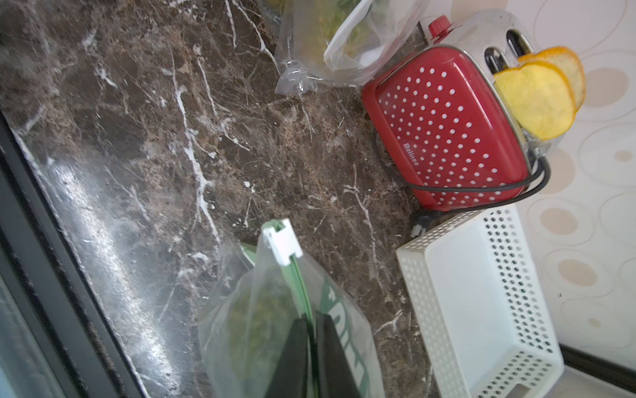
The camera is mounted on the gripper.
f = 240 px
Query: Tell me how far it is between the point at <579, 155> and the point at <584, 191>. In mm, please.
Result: 70
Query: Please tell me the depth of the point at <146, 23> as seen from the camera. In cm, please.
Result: 32.9
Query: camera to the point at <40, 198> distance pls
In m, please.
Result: 0.275
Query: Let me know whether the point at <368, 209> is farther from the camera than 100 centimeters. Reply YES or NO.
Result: NO
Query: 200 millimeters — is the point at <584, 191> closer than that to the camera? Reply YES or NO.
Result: NO
